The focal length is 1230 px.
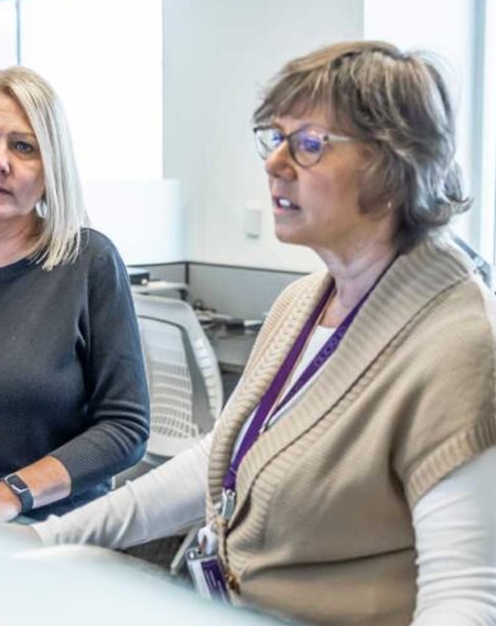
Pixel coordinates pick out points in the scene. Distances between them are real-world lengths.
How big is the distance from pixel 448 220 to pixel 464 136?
3270 millimetres

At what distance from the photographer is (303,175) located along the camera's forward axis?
3.99ft

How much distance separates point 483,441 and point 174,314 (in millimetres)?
2547

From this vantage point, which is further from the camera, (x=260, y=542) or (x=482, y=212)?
(x=482, y=212)

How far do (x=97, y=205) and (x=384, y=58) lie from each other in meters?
3.41

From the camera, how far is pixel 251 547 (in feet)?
3.89

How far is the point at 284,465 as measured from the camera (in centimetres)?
115

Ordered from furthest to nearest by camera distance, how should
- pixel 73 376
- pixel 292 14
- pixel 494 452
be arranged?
pixel 292 14 → pixel 73 376 → pixel 494 452

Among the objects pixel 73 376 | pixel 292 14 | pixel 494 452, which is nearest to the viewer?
pixel 494 452

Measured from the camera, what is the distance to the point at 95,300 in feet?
5.53

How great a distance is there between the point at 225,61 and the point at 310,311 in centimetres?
347

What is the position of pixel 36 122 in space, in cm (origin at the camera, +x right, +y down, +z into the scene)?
(-29, -26, 168)

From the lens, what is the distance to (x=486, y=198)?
4531mm

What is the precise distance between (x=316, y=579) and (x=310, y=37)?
3380 millimetres

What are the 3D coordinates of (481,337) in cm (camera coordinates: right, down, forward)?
(21, 2, 111)

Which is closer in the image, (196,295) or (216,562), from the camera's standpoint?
(216,562)

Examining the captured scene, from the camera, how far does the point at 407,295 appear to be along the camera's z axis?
3.84 feet

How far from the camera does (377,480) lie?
1.11 m

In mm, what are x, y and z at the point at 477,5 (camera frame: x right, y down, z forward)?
(822, -1100, 4432)

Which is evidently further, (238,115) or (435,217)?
(238,115)

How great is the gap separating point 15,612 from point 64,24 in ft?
20.2

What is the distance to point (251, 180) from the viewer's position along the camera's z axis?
4.57 meters

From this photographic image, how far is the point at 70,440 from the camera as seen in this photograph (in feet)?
5.40
